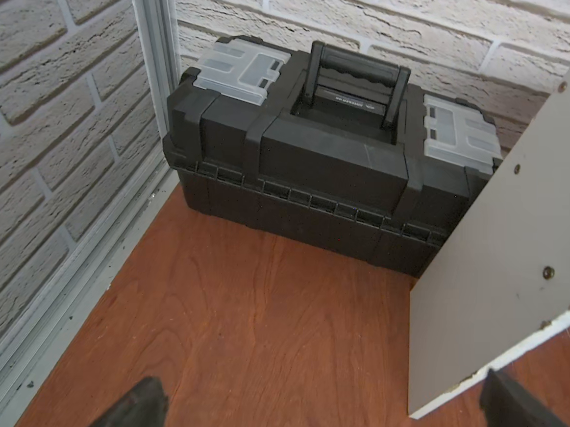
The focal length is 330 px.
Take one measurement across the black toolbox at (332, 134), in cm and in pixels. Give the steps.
Physical span ≈ 24.0 cm
Endpoints: (300, 240), (357, 53)
Span in pixels = sqrt((357 - 300)^2 + (240 - 53)^2) = 195 px
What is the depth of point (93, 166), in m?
0.45
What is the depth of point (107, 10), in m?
0.40
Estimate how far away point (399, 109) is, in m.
0.41
